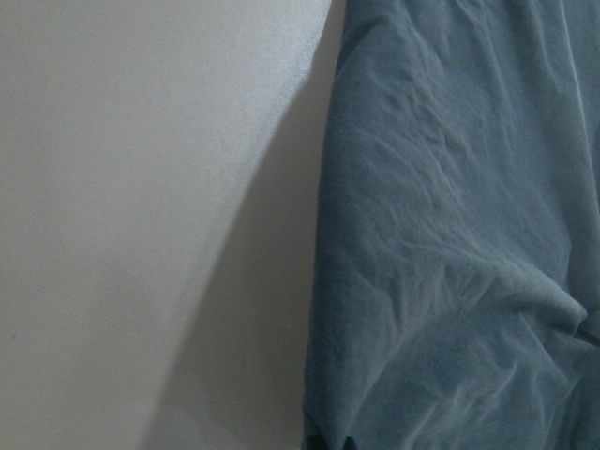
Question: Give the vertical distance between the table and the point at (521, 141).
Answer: It's 1.0 inches up.

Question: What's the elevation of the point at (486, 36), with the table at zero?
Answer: Its height is 1.2 inches.

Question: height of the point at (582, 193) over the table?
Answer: Its height is 1.3 inches.

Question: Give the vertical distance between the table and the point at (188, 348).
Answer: Its height is 0.0 inches.

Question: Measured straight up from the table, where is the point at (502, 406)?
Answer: Its height is 1.0 inches.

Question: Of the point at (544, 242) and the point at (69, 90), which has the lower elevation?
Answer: It's the point at (69, 90).

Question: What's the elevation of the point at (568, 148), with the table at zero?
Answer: It's 1.3 inches up.

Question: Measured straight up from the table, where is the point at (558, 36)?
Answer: It's 1.6 inches up.

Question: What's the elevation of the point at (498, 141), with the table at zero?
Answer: Its height is 1.0 inches.

